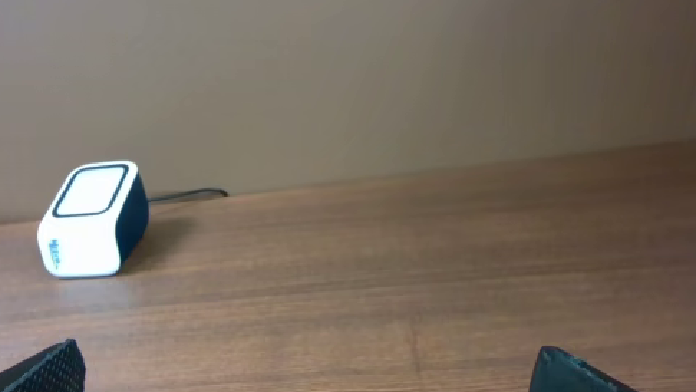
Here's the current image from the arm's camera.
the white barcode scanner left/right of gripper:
Left.
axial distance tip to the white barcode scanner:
35.5 centimeters.
